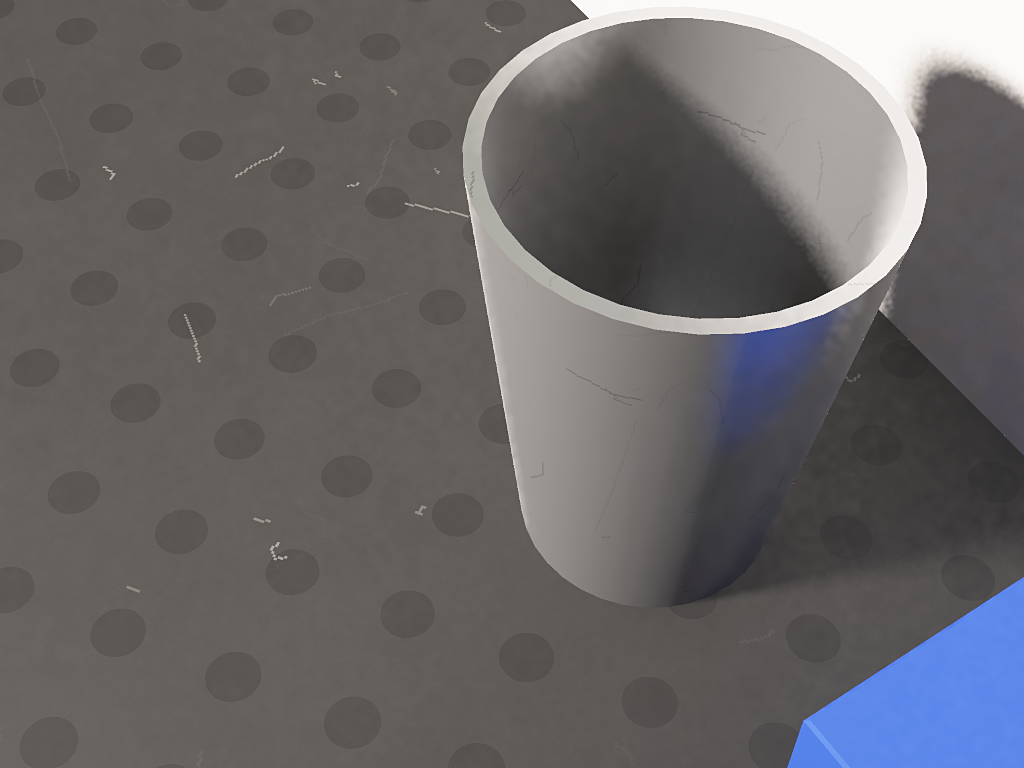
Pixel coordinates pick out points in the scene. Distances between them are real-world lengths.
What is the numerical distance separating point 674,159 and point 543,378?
6.0cm

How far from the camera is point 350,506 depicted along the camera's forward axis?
336mm

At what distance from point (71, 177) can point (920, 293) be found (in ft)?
0.66

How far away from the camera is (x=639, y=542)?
0.30m

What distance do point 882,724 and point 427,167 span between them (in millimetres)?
188

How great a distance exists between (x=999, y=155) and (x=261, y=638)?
0.17m

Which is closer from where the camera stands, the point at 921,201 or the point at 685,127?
the point at 921,201

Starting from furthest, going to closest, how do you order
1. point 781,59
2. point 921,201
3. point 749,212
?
point 749,212 > point 781,59 > point 921,201

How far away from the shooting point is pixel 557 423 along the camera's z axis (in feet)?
0.90

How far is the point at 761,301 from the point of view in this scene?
0.32m

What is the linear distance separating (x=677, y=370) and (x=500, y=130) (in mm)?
55

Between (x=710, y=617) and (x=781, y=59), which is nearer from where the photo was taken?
(x=781, y=59)

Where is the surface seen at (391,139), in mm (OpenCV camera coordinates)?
(-30, -60, 402)

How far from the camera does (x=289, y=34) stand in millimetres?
426

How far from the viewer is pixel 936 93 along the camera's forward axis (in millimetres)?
321

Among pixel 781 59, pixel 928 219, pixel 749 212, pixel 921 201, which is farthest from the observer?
pixel 928 219

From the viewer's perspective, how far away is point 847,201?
0.931 feet

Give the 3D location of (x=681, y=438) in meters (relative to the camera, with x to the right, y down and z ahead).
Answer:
(0.027, 0.009, 0.264)

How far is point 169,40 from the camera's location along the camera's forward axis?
1.390 ft

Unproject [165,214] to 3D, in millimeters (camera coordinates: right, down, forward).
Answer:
(-82, -40, 386)

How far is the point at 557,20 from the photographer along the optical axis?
431 millimetres
